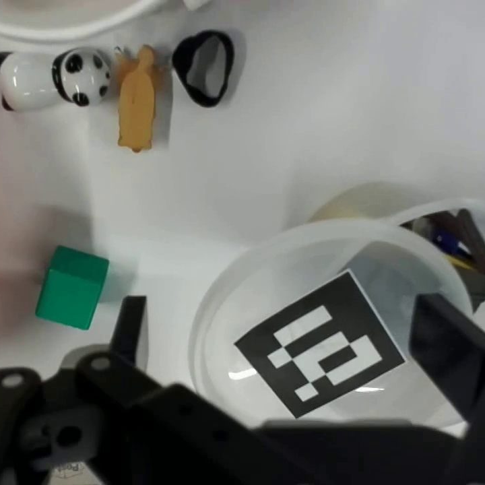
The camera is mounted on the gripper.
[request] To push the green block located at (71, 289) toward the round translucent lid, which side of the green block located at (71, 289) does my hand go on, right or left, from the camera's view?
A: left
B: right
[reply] A
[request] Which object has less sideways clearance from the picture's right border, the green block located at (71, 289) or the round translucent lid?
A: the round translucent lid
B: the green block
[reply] A
